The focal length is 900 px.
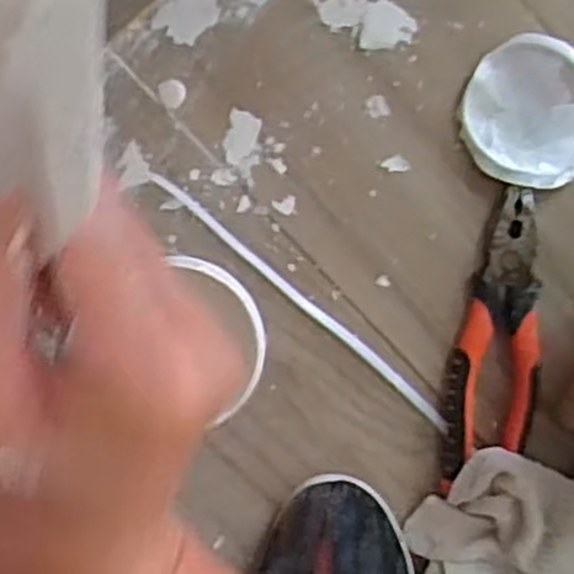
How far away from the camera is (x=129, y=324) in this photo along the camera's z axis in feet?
0.708

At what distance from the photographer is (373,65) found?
534mm

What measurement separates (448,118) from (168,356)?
368 millimetres

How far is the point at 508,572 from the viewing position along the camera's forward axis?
0.546 metres

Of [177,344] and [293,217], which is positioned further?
[293,217]

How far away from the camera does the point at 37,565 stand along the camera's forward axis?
0.731 feet

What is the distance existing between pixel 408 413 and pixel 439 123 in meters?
0.177

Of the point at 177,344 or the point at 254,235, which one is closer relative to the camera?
the point at 177,344

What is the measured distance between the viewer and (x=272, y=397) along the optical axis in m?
0.544

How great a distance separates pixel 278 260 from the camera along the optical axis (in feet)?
1.772

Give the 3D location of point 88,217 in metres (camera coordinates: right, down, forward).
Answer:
(-0.050, -0.017, 0.227)

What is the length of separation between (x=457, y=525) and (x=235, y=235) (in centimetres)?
22.1

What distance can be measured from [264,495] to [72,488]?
348 mm

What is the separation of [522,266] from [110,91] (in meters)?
0.265

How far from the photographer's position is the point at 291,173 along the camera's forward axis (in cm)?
53.7

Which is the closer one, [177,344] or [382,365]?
[177,344]

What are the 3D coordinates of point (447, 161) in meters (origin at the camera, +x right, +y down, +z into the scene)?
(0.097, -0.076, 0.543)

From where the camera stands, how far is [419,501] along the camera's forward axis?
21.69 inches

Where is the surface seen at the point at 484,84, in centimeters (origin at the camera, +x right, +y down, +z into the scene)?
(11.8, -12.0, 53.4)

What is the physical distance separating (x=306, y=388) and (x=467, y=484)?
113mm

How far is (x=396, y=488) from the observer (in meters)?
0.554
